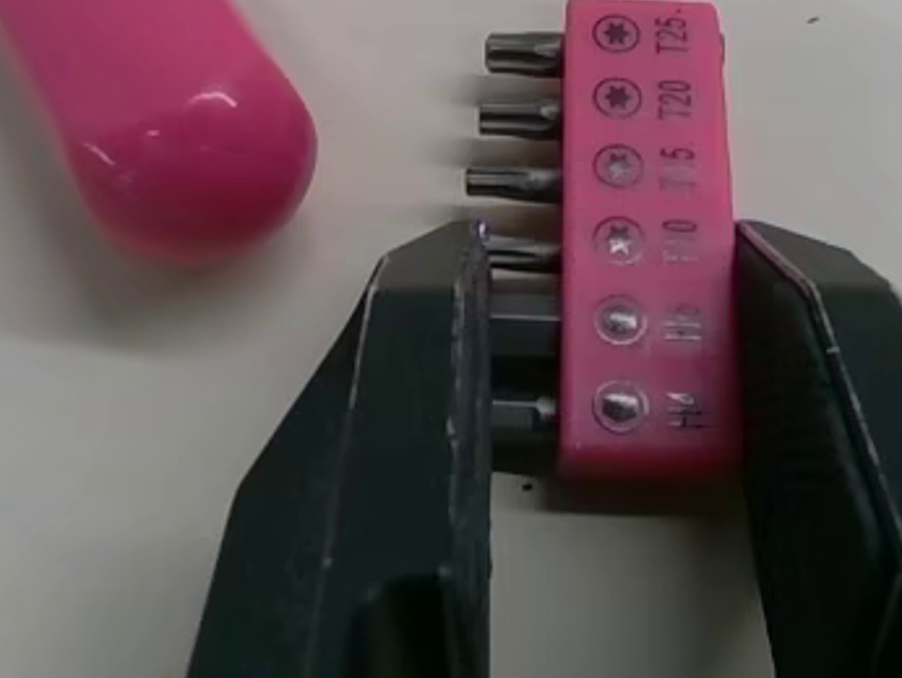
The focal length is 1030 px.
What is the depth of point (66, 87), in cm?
9.2
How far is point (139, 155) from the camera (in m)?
0.088
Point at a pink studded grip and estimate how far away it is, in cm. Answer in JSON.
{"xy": [647, 376], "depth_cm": 8.7}
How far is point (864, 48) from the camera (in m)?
0.112
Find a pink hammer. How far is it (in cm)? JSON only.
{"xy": [186, 129], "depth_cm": 8.8}
